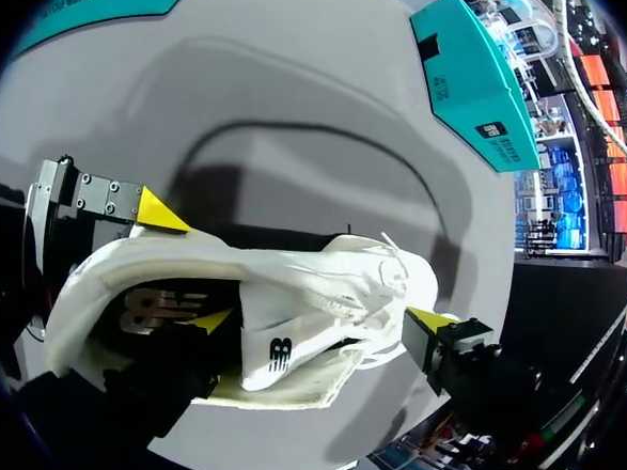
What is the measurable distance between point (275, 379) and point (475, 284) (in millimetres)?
462

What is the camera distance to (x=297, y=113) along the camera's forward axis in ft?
0.62

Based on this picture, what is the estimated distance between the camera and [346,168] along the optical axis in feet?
0.70

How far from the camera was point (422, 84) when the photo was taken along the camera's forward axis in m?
0.28

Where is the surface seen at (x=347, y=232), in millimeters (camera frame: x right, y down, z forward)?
(33, -3, 216)

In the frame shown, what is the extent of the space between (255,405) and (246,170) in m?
0.16

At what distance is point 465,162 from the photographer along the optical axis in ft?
1.12

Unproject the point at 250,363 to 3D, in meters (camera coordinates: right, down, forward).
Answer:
(-0.027, 0.055, 0.082)

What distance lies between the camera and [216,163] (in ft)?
0.52

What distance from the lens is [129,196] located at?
0.09 metres

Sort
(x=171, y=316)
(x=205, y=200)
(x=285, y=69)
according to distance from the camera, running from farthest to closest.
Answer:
1. (x=285, y=69)
2. (x=205, y=200)
3. (x=171, y=316)

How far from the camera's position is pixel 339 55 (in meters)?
0.21

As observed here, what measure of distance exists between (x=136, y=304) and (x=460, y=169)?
46.2 centimetres

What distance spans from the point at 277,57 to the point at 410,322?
249 millimetres

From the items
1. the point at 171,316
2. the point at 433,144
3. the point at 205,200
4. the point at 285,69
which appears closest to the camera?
the point at 171,316

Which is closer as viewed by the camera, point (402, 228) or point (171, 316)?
point (171, 316)

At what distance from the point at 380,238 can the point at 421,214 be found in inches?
3.25

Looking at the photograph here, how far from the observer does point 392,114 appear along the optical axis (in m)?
0.25

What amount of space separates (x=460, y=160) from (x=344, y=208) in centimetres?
28.8

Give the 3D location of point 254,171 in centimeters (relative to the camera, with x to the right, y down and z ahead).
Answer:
(-4.8, -5.1, 17.3)

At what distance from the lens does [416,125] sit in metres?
0.27

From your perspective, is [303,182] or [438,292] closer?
[303,182]

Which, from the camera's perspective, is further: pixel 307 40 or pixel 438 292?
pixel 438 292
